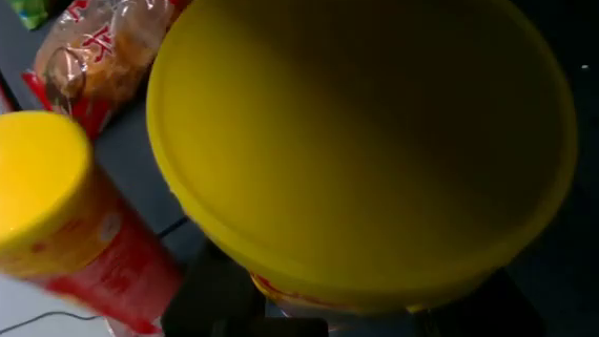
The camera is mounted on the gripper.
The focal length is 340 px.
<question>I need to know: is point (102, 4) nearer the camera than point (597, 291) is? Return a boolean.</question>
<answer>False</answer>
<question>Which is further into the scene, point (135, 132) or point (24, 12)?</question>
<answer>Point (24, 12)</answer>
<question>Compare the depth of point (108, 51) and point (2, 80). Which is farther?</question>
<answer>Point (2, 80)</answer>
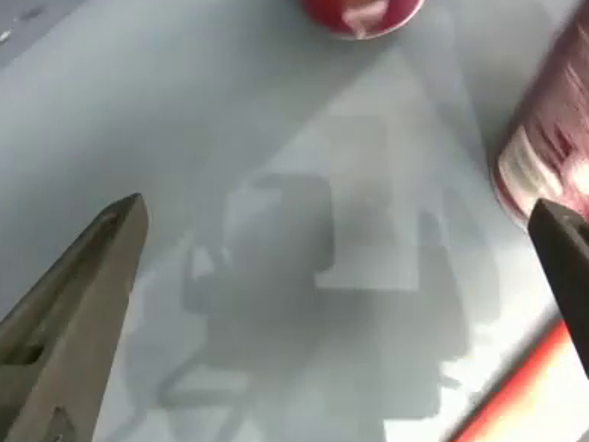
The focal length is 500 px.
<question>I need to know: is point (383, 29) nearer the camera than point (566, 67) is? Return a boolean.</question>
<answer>False</answer>
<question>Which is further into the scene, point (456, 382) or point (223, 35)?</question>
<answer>Point (223, 35)</answer>
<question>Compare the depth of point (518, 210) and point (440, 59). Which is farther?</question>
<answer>Point (440, 59)</answer>
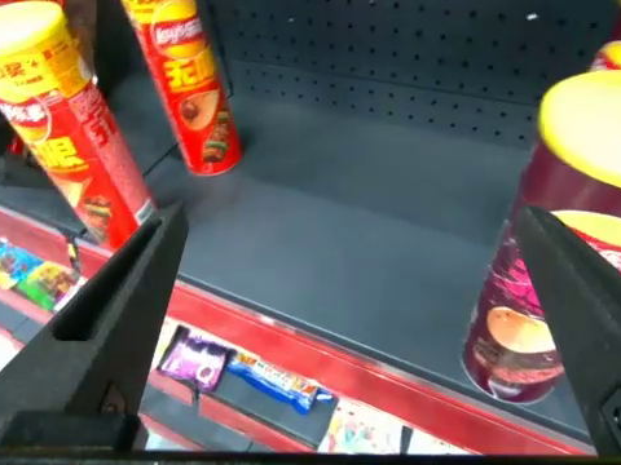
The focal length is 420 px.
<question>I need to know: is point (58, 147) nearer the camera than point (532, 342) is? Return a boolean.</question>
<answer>False</answer>
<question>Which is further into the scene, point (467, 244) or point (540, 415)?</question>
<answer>Point (467, 244)</answer>
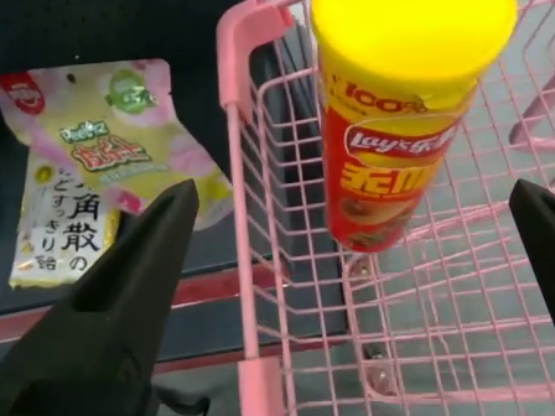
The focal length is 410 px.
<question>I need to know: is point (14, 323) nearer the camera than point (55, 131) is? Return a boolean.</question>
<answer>False</answer>
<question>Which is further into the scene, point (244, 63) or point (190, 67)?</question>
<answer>Point (190, 67)</answer>
